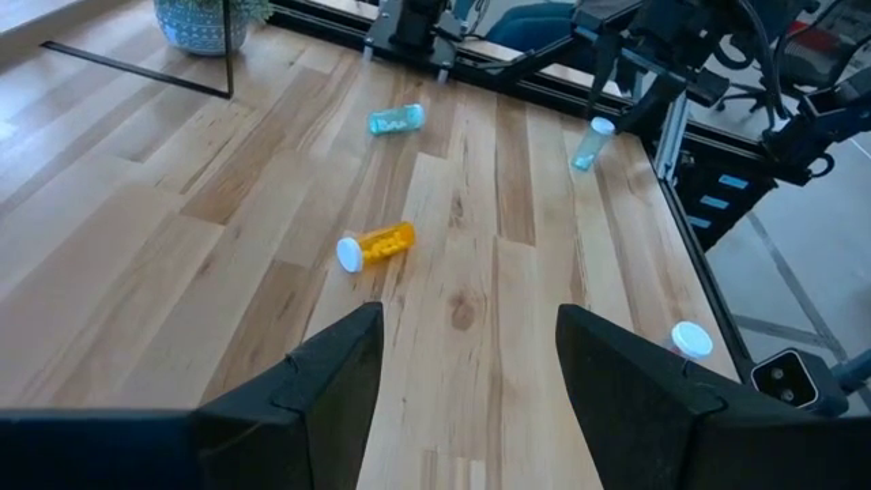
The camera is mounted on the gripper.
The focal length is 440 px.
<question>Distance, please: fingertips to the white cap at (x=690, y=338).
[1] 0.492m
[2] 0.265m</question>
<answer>[2]</answer>
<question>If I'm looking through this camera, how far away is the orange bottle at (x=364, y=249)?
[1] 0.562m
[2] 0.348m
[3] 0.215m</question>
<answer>[2]</answer>
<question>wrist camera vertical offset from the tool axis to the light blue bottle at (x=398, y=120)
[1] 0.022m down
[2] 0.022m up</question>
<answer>[2]</answer>
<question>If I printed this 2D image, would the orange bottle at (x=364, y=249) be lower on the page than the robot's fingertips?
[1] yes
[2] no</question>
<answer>[2]</answer>
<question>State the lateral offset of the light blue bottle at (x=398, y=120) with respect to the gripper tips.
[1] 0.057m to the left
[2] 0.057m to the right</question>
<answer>[1]</answer>
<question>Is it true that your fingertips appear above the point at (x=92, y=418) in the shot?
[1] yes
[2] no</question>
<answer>[1]</answer>
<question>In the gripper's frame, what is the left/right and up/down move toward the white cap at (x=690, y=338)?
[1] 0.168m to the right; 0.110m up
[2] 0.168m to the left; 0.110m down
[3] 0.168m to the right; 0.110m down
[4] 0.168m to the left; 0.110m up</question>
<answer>[3]</answer>
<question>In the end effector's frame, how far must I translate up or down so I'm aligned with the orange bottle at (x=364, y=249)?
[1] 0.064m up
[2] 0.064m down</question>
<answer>[2]</answer>
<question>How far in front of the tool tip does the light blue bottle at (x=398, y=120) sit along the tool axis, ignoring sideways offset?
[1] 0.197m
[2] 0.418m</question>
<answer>[2]</answer>
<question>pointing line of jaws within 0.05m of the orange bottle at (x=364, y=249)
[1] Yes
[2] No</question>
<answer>[2]</answer>
